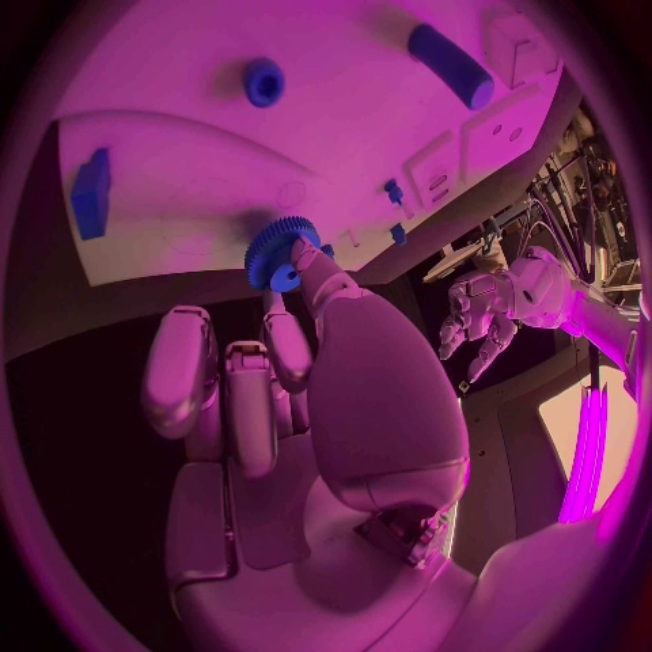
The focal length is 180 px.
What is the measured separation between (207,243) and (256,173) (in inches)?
2.39

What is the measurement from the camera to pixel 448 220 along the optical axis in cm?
31.4

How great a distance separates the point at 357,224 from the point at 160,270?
0.20m

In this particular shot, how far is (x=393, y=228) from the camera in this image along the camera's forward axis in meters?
0.24

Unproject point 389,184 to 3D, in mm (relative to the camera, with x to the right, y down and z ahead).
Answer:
(65, -108, 147)

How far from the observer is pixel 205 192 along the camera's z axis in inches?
3.27

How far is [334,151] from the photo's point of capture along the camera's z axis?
9.1cm

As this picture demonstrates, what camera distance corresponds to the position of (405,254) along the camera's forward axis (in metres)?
0.42

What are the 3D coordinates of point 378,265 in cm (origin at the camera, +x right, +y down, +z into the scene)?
(13.4, -11.2, 40.5)

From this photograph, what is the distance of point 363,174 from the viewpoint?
0.13m

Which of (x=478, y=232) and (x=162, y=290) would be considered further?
(x=478, y=232)

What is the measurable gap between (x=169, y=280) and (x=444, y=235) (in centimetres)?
57.9

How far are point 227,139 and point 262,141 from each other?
0.02m

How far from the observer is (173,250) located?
0.340 feet

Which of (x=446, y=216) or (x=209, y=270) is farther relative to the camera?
(x=446, y=216)

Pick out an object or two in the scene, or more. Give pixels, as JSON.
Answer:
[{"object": "long cylinder", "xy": [453, 65]}, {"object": "blue knob", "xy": [264, 82]}, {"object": "gear", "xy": [281, 253]}, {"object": "board", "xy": [177, 122]}]

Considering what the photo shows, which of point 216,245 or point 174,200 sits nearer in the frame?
point 174,200

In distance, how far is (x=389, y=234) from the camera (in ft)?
0.85
